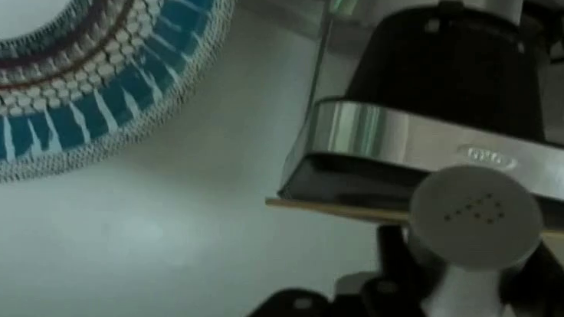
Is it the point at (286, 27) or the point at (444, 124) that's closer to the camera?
point at (444, 124)

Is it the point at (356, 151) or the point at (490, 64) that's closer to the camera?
point at (356, 151)

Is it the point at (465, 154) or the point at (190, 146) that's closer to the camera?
point at (465, 154)

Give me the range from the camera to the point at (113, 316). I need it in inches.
23.4

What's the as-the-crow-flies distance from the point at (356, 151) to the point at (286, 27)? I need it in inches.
16.9

